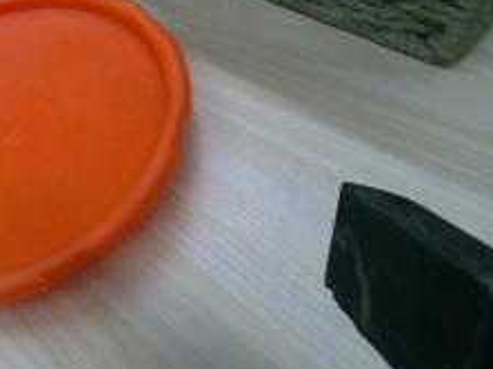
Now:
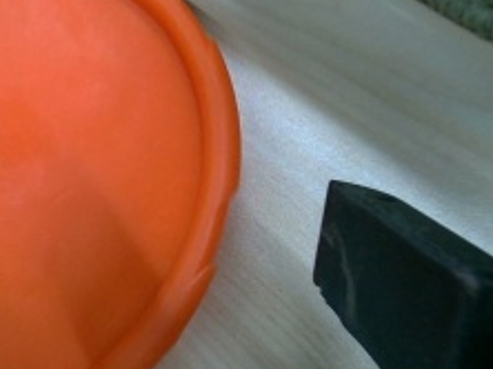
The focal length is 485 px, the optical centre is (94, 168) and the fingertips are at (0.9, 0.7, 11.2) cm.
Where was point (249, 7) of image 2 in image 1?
[193, 27]
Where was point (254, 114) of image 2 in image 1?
[199, 85]
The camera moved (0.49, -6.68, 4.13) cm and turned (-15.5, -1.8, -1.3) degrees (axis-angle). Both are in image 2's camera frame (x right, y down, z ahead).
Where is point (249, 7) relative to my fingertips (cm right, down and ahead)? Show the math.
Match in image 1: (193, 27)
Lens distortion: small
Corrected for the turn = (193, 27) rotated by (15.5, 1.8, 1.3) degrees = (228, -131)
Shift in y = -131 - 7 = -138 px
Pixels from centre = -131 - 168 = -299 px
Depth = (focal length × move down - pixels from centre × move ahead) / shift = (485 × (-6.68) - (-299) × 4.13) / (-138) = (-3239.8 - (-1234.87)) / (-138) = -2004.93 / (-138) = 14.5 cm
Right of the camera = (x - centre x) × depth / focal length = (249 - 94) × 14.5 / 485 = 4.6 cm
Down from the camera = (y - centre y) × depth / focal length = (7 - 168) × 14.5 / 485 = -4.8 cm
Offset = (right, down, depth) - fingertips = (4.6, -4.8, 14.5) - (0.9, 0.7, 11.2) = (3.7, -5.5, 3.3) cm
Between the fingers? no
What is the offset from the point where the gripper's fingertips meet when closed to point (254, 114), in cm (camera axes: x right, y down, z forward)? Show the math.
Match in image 1: (199, 85)
Lens distortion: small
Corrected for the turn = (199, 85) rotated by (15.5, 1.8, 1.3) degrees = (229, -59)
Shift in y = -59 - 114 = -173 px
Pixels from centre = -59 - 168 = -227 px
Depth = (focal length × move down - pixels from centre × move ahead) / shift = (485 × (-6.68) - (-227) × 4.13) / (-173) = (-3239.8 - (-937.51)) / (-173) = -2302.29 / (-173) = 13.3 cm
Right of the camera = (x - centre x) × depth / focal length = (254 - 94) × 13.3 / 485 = 4.4 cm
Down from the camera = (y - centre y) × depth / focal length = (114 - 168) × 13.3 / 485 = -1.5 cm
Offset = (right, down, depth) - fingertips = (4.4, -1.5, 13.3) - (0.9, 0.7, 11.2) = (3.5, -2.2, 2.1) cm
Between the fingers? no
